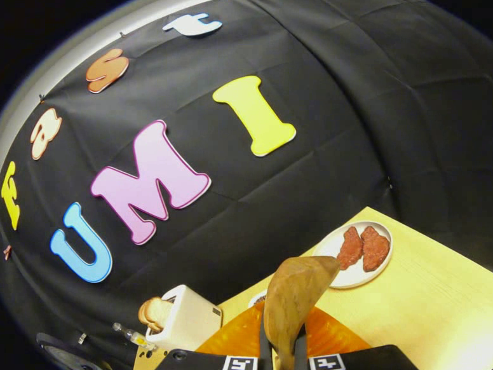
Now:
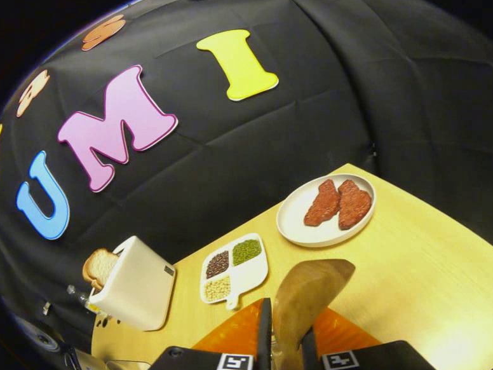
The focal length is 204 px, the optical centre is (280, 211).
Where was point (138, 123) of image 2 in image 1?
[173, 182]
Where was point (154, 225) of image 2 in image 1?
[197, 272]
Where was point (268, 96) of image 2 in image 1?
[288, 147]
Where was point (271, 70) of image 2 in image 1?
[287, 120]
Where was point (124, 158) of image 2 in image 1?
[163, 215]
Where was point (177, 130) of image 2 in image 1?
[211, 189]
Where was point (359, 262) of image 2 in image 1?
[381, 298]
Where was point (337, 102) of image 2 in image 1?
[350, 144]
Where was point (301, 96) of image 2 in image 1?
[318, 145]
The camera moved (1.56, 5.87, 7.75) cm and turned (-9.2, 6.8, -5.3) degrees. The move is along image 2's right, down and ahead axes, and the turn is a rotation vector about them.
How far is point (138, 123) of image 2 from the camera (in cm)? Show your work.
In image 1: (173, 182)
Lens distortion: too large to triangulate
Estimated depth: about 41.9 cm
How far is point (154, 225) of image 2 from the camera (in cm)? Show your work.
In image 1: (197, 272)
Lens distortion: too large to triangulate
Estimated depth: about 56.9 cm
